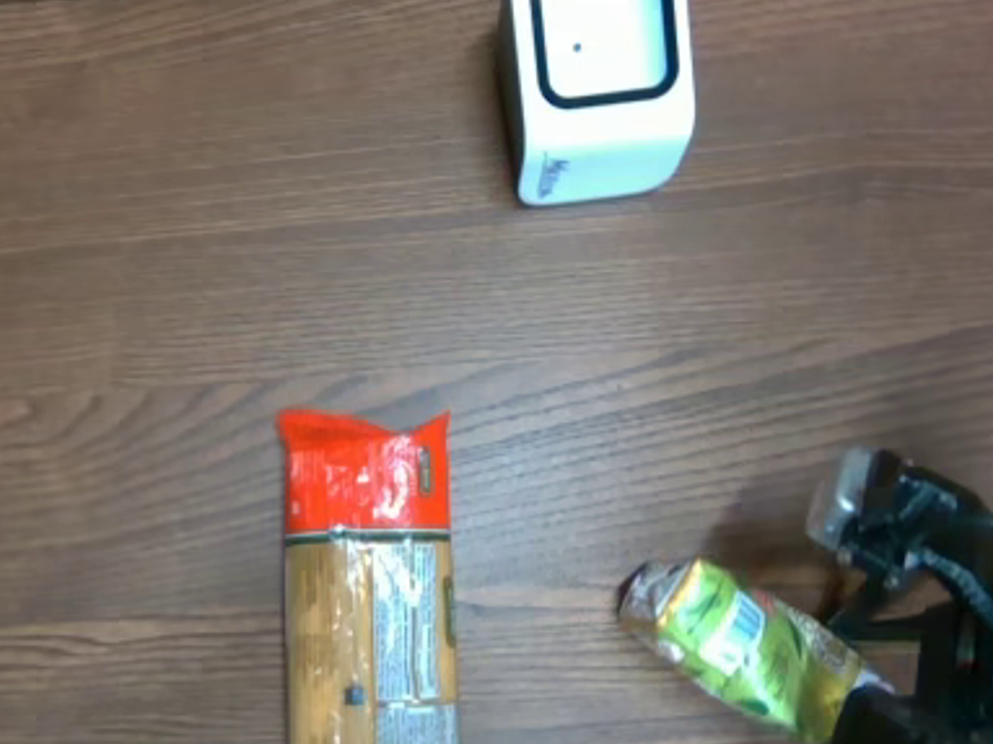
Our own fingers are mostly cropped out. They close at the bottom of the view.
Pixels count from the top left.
Aligning the fingers with the small white box scanner, as seen in the wrist camera, takes a vertical move of 0.075 m up.
The horizontal offset in the image from the tool tip to the small white box scanner is 0.111 m right.
The lateral move that lines the hand up with the green packet is 0.176 m right.
Counting only the direction the gripper points, the green packet is ahead of the jaw tips by 0.227 m.
In this image, the depth of the small white box scanner is roughly 0.425 m.
